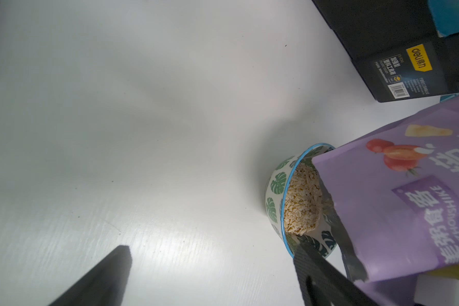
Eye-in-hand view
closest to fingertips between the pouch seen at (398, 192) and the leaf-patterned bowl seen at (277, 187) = the leaf-patterned bowl
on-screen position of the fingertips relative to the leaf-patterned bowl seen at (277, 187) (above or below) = below
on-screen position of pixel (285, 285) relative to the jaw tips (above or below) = below
